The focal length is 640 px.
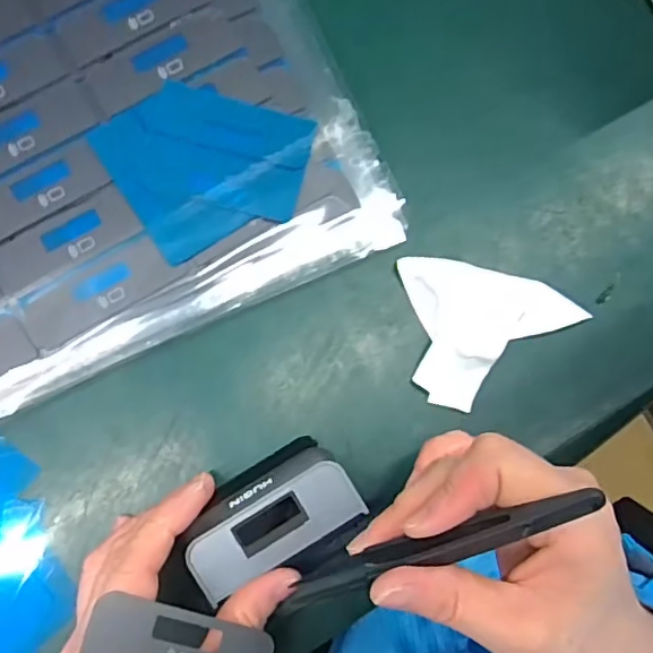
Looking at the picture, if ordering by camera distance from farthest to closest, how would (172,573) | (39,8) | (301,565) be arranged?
(39,8)
(301,565)
(172,573)

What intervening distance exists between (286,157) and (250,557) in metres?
0.18

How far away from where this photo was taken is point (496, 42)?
350mm

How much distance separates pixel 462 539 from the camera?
0.20 metres

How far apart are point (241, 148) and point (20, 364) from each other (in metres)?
0.14

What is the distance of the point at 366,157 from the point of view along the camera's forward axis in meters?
0.31

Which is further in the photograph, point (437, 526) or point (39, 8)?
point (39, 8)

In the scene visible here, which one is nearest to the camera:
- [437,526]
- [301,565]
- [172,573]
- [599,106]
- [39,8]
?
[437,526]

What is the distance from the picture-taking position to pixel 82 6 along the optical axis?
309 mm

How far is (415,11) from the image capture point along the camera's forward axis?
13.68 inches

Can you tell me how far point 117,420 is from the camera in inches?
11.23

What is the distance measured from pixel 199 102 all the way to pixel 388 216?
100 mm

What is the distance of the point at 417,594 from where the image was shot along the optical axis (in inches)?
7.84

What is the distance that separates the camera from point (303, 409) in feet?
0.98

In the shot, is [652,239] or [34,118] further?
[652,239]

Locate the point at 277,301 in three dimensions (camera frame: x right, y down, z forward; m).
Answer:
(-0.023, -0.010, 0.299)

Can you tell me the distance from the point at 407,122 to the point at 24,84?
0.18m

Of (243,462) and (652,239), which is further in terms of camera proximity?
(652,239)

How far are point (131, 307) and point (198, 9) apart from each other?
14.3 centimetres

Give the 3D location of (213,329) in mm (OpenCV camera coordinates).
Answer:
(-52, 3, 293)

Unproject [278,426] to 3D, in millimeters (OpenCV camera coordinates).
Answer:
(-22, 48, 297)

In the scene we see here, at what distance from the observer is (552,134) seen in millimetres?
339

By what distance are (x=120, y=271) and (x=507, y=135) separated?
20.1 cm
